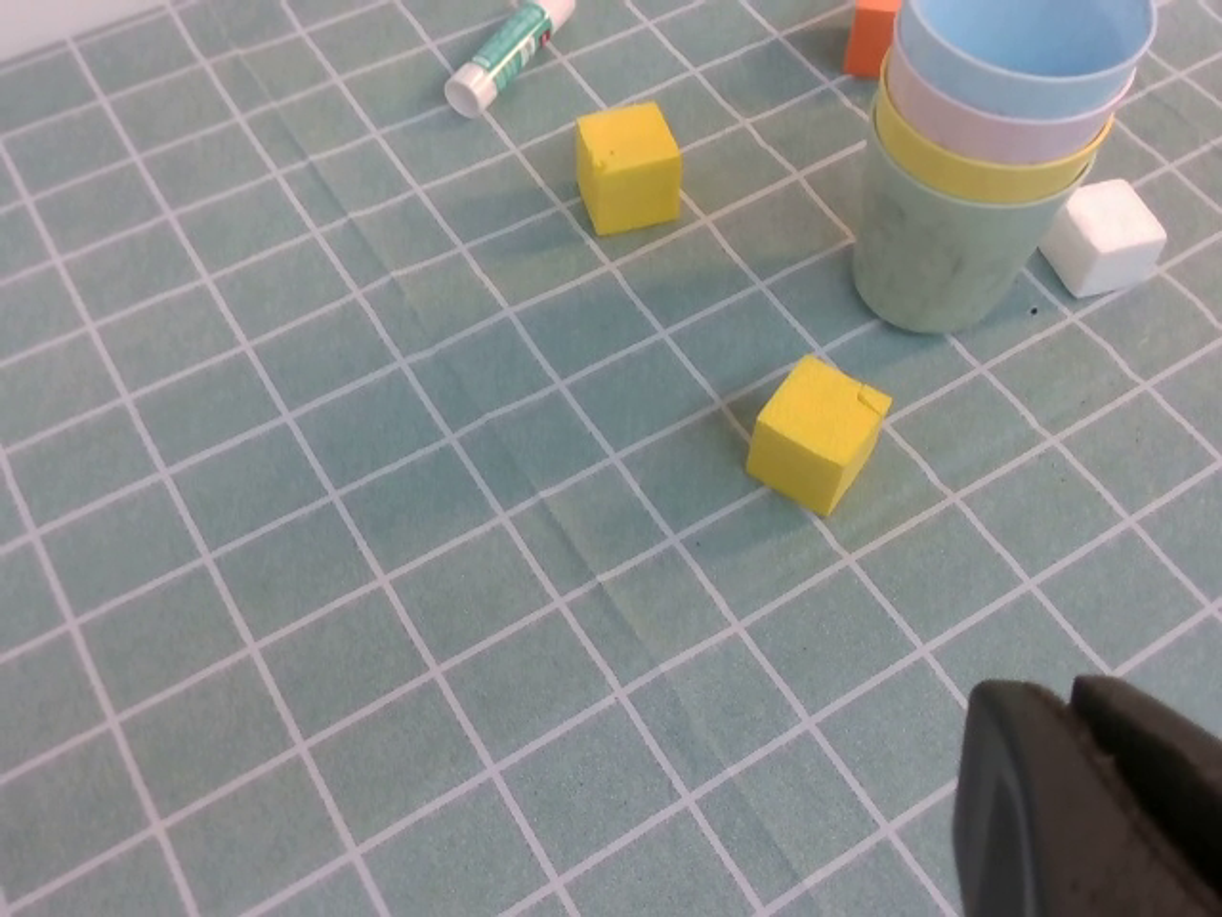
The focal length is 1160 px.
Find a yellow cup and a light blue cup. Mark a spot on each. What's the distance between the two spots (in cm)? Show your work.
Yellow cup: at (974, 180), depth: about 37.9 cm
Light blue cup: at (995, 75), depth: about 34.8 cm
Difference across the image: about 2.4 cm
Depth difference = 37.9 - 34.8 = 3.1 cm
Total distance = sqrt(difference across the image^2 + depth difference^2) = sqrt(2.4^2 + 3.1^2) = 3.9 cm
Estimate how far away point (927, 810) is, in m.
0.364
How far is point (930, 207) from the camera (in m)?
0.390
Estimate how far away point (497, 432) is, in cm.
43.6
